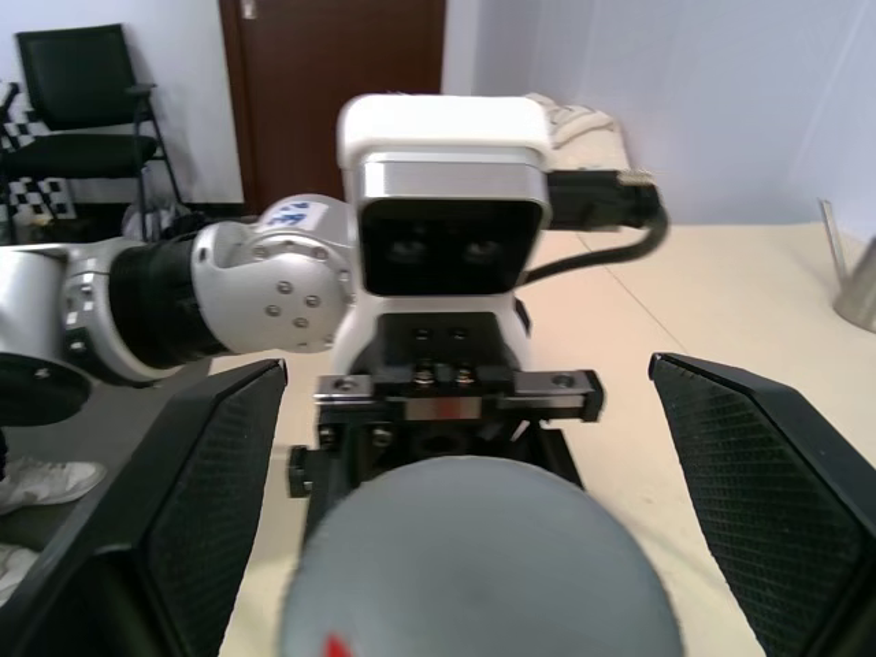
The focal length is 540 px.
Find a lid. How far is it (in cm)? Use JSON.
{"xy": [479, 560], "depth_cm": 6.8}
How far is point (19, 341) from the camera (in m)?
0.21
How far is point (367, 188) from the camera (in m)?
0.11
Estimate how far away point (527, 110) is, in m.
0.12
